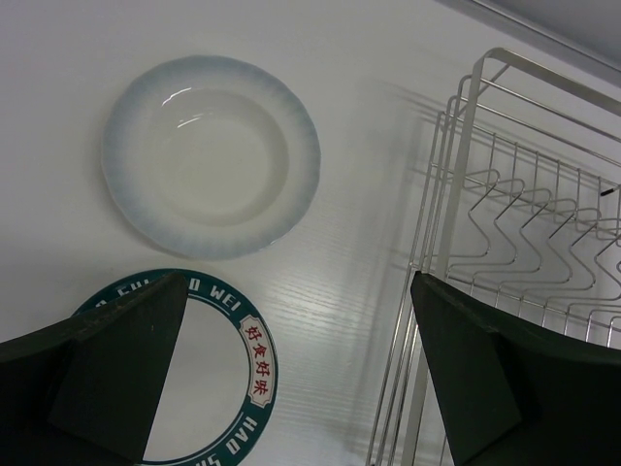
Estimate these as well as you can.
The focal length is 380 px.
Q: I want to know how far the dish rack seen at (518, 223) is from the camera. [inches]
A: I'd estimate 16.9 in.
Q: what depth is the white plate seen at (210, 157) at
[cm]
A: Maybe 34.6 cm.
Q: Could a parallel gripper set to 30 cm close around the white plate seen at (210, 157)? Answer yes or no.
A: yes
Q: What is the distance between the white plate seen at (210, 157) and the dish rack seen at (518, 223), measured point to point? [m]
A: About 0.342 m, straight-line.
